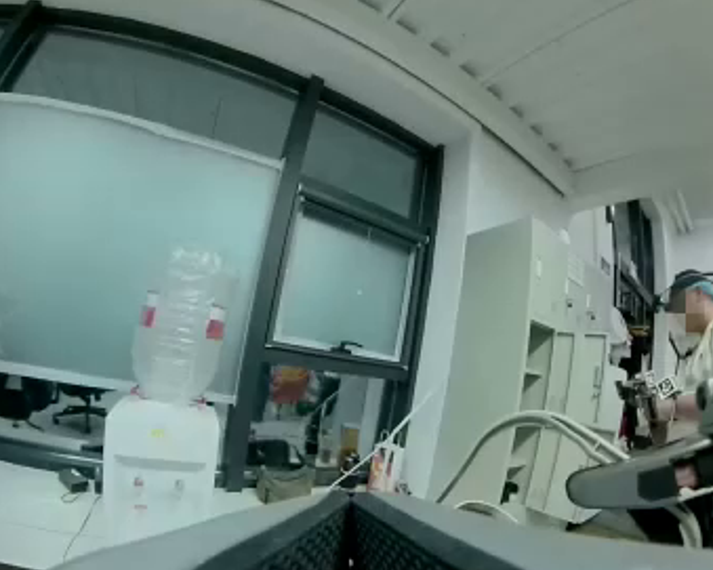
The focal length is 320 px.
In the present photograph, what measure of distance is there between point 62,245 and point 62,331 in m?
0.371

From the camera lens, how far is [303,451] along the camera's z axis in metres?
1.684

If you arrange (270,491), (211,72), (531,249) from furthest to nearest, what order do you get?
(211,72), (531,249), (270,491)

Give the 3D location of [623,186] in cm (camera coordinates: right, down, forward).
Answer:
(206.9, -84.6, 207.0)

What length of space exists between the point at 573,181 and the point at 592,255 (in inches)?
30.46

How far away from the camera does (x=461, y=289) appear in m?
1.680

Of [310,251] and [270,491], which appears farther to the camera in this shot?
[310,251]

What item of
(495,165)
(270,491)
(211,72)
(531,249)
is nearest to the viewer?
(270,491)

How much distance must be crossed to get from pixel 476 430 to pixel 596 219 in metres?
2.859

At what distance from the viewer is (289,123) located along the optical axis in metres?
1.736

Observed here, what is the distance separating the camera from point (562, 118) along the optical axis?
6.509 feet

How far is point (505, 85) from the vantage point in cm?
187.9

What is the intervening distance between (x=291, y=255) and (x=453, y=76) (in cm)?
151.3

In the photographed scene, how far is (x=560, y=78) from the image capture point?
65.96 inches

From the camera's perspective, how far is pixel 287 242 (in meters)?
1.538

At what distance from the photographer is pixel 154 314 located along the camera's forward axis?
30.19 inches

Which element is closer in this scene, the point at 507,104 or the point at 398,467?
the point at 398,467

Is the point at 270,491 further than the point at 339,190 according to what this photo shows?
No

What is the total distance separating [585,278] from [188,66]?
98.19 inches

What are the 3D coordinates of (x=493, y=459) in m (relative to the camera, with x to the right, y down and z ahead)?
(0.603, 0.740, 1.180)

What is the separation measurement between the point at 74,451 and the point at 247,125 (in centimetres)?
183.5

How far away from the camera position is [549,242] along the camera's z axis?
144.8 cm

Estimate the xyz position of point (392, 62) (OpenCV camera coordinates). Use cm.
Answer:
(20.2, -127.1, 165.9)
